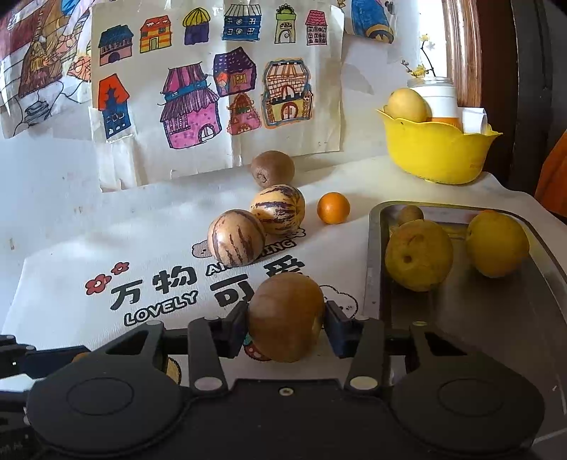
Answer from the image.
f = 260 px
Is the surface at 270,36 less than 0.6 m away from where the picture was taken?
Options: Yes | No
Yes
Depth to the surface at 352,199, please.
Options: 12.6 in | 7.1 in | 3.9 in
12.6 in
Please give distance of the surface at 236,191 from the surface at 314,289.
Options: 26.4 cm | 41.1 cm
26.4 cm
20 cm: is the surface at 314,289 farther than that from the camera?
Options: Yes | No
No
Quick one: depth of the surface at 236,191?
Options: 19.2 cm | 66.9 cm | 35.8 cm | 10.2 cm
35.8 cm
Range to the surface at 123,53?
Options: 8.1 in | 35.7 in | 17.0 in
8.1 in
